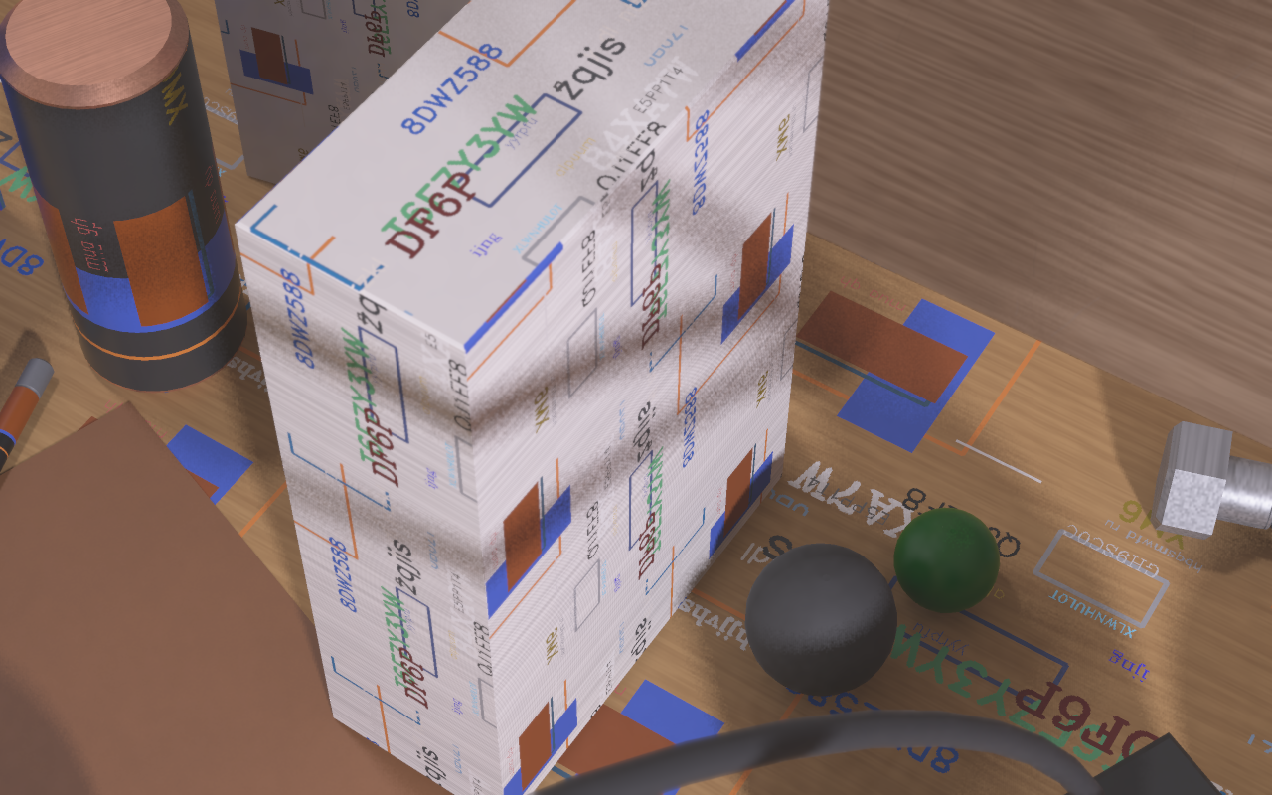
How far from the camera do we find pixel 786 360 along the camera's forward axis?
645mm

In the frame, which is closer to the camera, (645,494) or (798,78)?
(798,78)

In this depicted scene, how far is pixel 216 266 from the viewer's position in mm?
686

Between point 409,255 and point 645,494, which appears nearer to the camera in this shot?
point 409,255

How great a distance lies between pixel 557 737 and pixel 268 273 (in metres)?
0.195

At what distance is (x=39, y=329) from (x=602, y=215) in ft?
1.009

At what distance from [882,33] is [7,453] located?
1.261 metres

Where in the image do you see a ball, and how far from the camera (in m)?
(946, 559), 0.646 m

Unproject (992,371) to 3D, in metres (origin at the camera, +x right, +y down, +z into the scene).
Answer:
(0.113, -0.008, 0.723)

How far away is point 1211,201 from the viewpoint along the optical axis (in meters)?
1.743

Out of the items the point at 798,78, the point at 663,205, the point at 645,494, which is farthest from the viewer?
the point at 645,494

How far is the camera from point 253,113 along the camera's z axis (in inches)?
29.30

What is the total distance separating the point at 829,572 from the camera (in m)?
0.626

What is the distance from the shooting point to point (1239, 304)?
1.681 meters

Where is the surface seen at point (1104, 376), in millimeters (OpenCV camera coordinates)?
(148, -7, 722)

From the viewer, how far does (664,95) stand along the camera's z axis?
19.71 inches

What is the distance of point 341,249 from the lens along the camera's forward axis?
47.3 cm

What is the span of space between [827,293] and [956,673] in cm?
14.5
